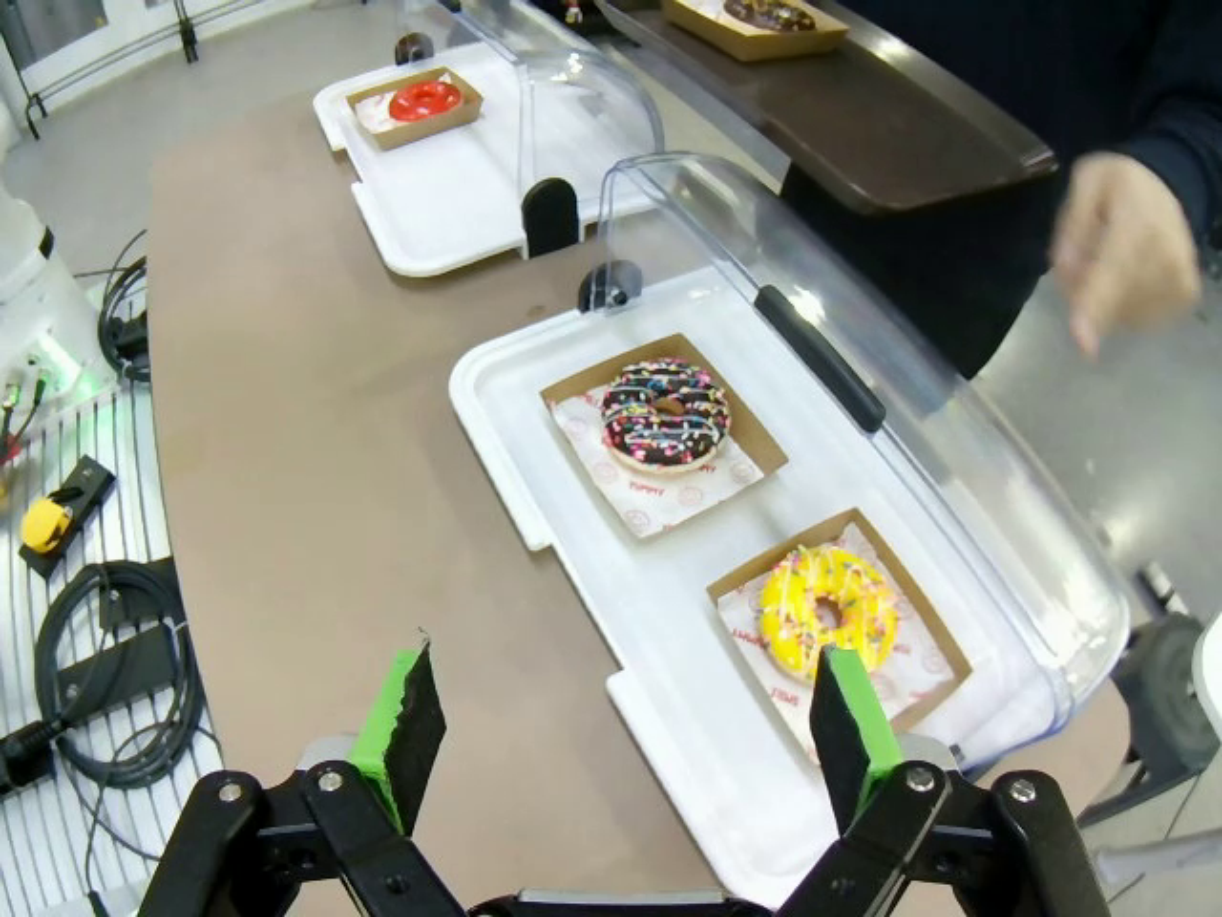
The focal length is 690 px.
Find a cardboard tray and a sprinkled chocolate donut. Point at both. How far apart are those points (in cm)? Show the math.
Cardboard tray: pixel (829, 530), depth ≈ 45.9 cm
Sprinkled chocolate donut: pixel (663, 409), depth ≈ 49.2 cm
Offset in the image plane ≈ 14.1 cm
Depth offset = 49.2 - 45.9 = 3.3 cm
Total distance = √(offset in the image plane² + depth offset²) = √(14.1² + 3.3²) = 14.5 cm
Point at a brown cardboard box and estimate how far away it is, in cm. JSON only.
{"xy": [464, 113], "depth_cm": 73.1}
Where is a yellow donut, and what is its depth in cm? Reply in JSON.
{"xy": [829, 574], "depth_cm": 43.0}
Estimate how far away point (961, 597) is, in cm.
46.5
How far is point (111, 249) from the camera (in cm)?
186.7
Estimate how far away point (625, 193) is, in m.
0.442
